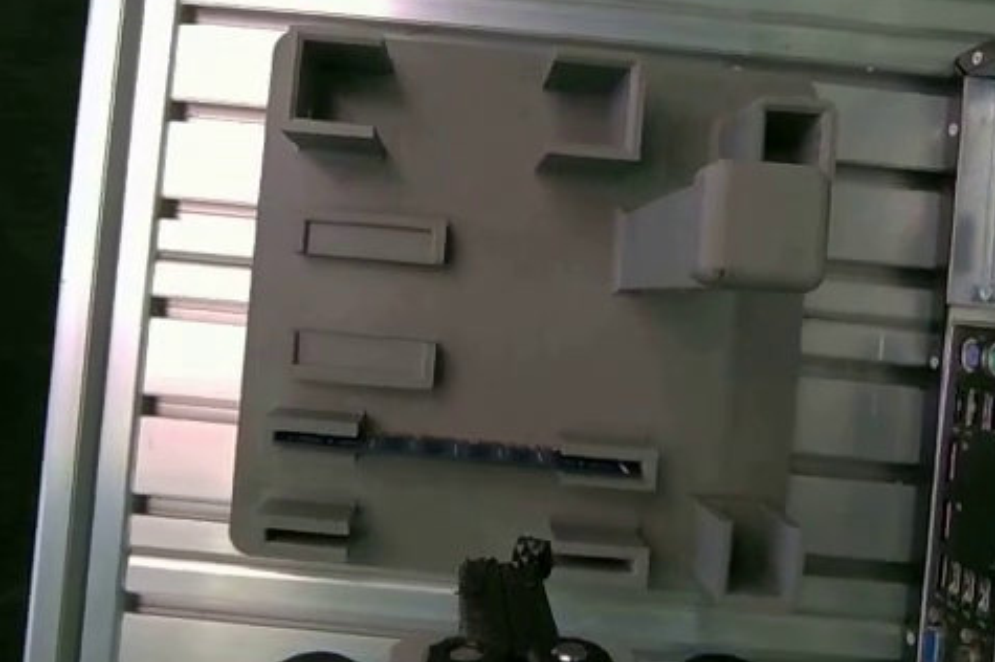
[INFO] grip width for the grey holder block at [750, 552]: 3.6 cm
[INFO] the grey holder block at [750, 552] distance to camera: 30.6 cm
